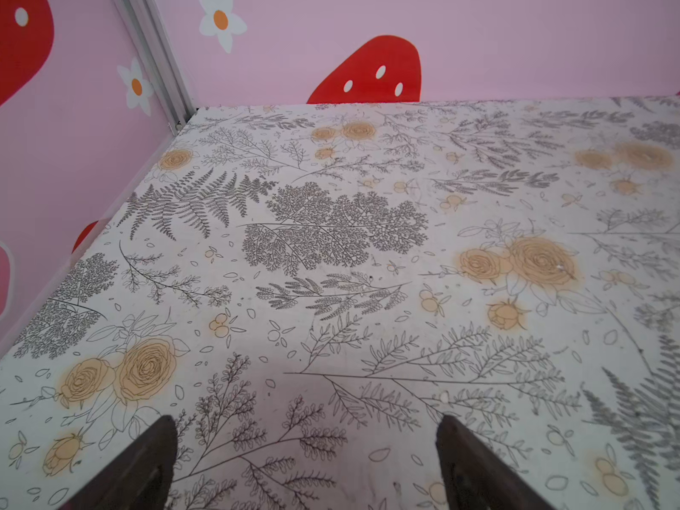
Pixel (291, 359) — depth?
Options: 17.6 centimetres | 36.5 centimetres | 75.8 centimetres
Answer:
17.6 centimetres
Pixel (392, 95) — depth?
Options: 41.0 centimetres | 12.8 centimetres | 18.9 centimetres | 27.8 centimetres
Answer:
41.0 centimetres
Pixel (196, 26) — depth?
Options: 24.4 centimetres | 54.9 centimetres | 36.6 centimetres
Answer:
36.6 centimetres
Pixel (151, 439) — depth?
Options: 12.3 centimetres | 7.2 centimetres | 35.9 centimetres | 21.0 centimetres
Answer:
7.2 centimetres
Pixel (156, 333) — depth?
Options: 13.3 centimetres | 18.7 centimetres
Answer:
18.7 centimetres
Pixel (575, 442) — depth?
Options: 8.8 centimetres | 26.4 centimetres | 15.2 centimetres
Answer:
15.2 centimetres
